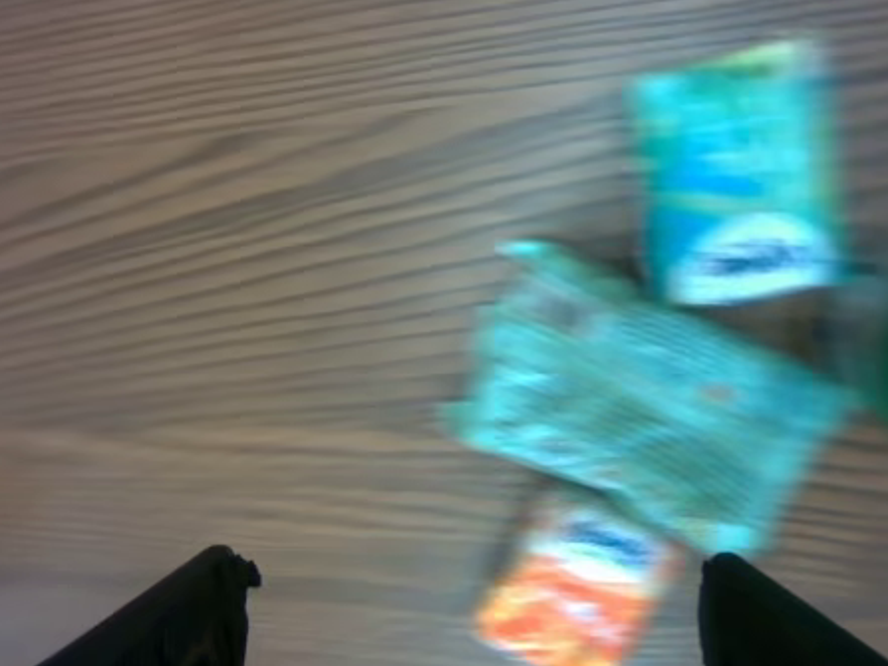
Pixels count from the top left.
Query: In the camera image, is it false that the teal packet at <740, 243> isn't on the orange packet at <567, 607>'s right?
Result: Yes.
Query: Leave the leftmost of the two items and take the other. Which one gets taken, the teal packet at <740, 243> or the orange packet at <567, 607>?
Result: The teal packet.
